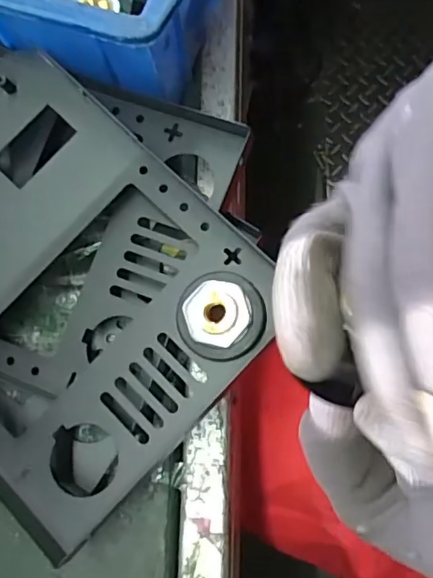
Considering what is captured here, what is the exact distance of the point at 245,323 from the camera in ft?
0.769

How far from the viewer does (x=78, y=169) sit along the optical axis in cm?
27.4

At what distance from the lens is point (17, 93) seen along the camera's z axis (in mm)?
278

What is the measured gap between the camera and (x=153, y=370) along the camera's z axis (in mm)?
250

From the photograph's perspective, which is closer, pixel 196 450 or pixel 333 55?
pixel 196 450

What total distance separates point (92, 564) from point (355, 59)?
114.2 cm

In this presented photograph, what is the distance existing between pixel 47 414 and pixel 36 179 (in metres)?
0.110

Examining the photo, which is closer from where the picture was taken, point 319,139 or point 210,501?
point 210,501

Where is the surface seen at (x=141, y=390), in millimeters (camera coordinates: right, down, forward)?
(-33, 45, 250)

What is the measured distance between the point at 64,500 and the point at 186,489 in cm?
5.6

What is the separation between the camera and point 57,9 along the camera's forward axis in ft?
0.779

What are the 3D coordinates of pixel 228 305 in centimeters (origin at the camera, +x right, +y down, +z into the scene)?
(0.6, 0.7, 23.7)

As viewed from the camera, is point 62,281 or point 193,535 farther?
point 62,281

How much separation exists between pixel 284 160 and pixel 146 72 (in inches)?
35.38

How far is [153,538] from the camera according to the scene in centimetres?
26.5

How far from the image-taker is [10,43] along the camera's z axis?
0.287 m

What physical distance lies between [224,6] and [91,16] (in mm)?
127

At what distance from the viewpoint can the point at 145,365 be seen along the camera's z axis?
0.251m

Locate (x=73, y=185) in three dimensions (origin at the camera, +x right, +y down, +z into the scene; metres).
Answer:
(-0.067, -0.049, 0.273)

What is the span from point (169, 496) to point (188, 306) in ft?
0.317

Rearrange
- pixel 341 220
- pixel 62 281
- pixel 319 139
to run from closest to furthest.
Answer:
1. pixel 341 220
2. pixel 62 281
3. pixel 319 139

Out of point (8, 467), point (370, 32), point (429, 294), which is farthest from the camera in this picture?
point (370, 32)

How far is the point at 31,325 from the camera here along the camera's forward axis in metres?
0.296
